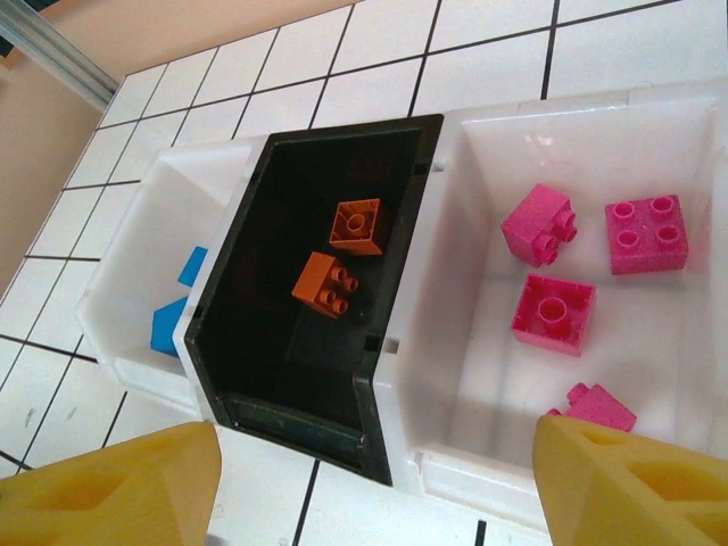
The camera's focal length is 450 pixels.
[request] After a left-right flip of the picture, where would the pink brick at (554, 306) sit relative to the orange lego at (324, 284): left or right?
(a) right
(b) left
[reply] (b) left
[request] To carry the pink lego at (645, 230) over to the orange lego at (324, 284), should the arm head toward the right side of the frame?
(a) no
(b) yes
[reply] (a) no
